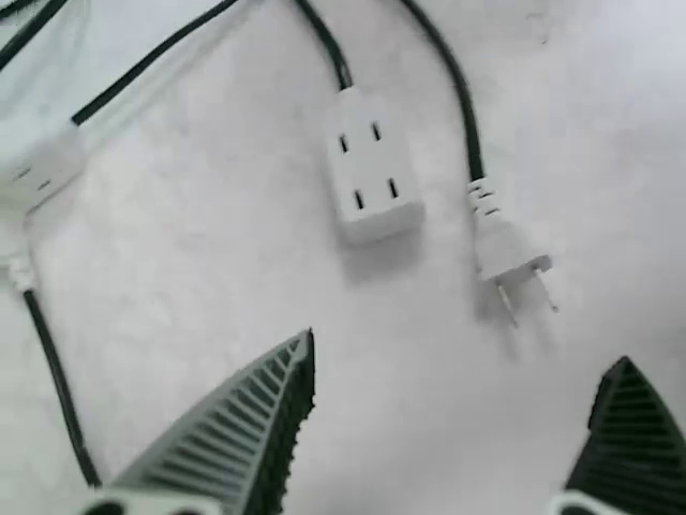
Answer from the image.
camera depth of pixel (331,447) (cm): 16.4
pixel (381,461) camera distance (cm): 16.0
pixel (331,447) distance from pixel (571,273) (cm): 9.8
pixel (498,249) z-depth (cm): 16.0
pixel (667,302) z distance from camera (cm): 15.3
